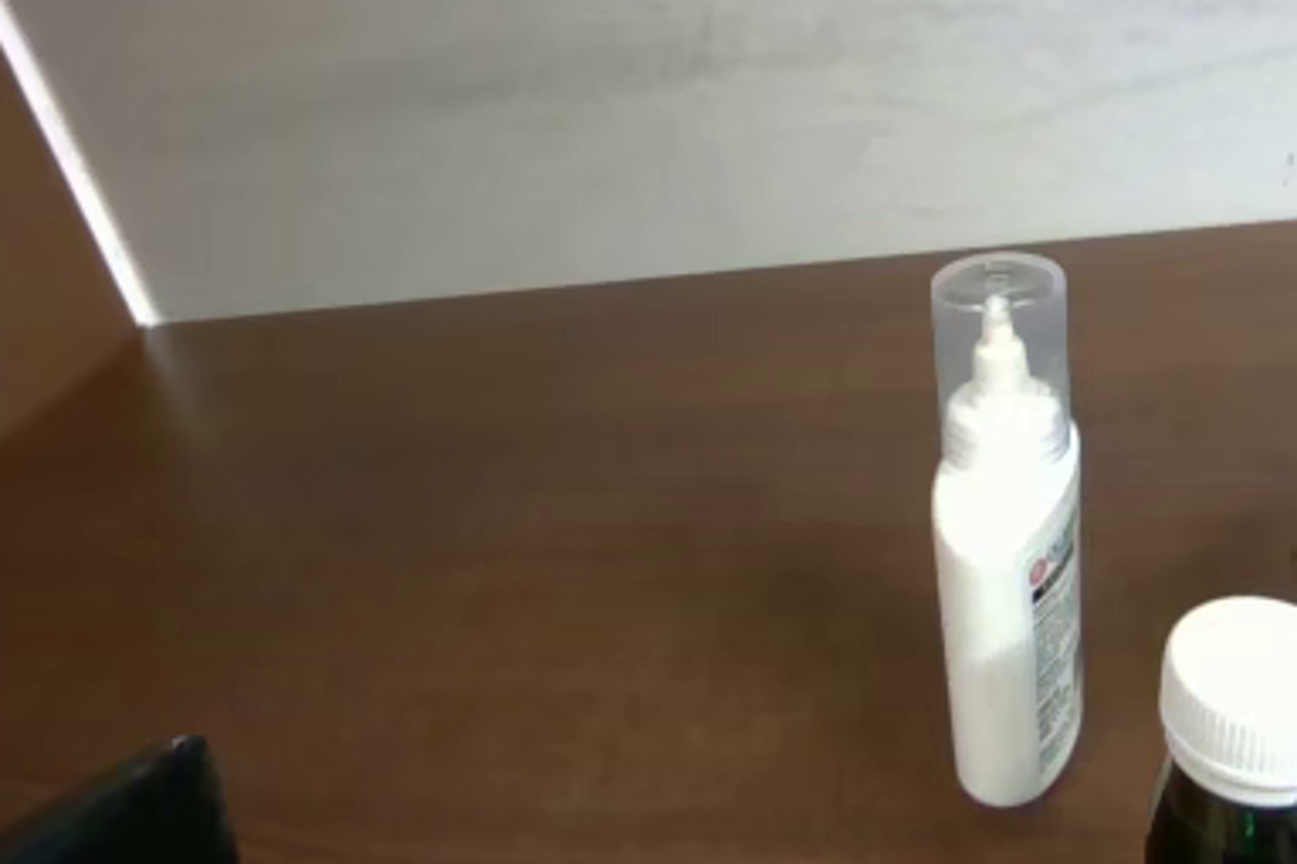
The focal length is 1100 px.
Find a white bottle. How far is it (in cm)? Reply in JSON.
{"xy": [1007, 479], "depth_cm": 24.5}
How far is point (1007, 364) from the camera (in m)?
0.244
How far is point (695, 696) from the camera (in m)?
0.353
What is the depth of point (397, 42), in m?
0.624
